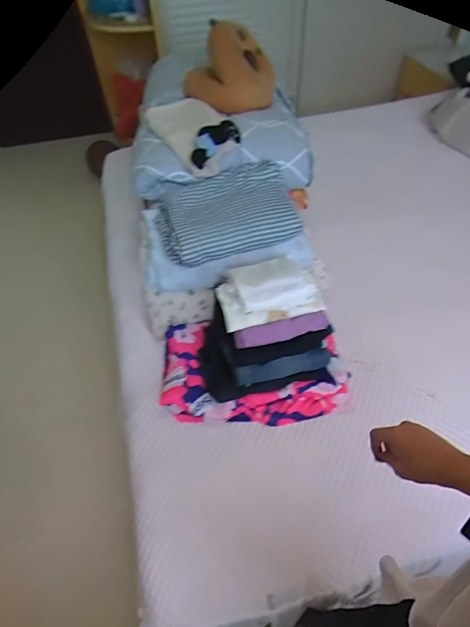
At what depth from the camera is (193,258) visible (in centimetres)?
101.8

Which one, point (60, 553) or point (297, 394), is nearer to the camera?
point (297, 394)

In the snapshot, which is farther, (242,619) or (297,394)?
(297,394)

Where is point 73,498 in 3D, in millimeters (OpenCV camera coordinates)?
(-595, 683, 1438)

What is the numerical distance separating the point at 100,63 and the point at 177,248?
187.3cm

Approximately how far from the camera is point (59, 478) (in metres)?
1.443

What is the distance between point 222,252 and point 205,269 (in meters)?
0.064

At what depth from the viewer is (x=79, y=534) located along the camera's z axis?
1406 mm

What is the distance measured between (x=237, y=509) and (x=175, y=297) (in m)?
0.569

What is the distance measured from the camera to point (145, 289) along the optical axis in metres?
1.135

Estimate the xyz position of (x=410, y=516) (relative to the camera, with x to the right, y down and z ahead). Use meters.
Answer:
(0.381, 0.440, 0.845)

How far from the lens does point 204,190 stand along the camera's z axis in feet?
3.703

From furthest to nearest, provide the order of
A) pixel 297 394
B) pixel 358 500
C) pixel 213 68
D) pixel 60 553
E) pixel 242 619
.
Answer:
pixel 60 553, pixel 213 68, pixel 297 394, pixel 358 500, pixel 242 619

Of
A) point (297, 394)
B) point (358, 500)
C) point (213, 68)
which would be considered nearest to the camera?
point (358, 500)

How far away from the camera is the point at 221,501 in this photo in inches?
34.13

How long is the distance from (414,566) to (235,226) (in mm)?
877

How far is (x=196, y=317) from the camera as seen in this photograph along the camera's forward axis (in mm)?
1124

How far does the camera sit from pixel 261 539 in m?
0.832

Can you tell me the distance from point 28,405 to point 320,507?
3.667ft

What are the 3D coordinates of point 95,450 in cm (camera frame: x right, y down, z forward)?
(-53.6, 52.5, 149.5)

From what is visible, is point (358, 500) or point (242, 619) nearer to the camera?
point (242, 619)

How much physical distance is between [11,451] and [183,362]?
83.5 centimetres

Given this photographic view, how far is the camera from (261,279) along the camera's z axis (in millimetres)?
947
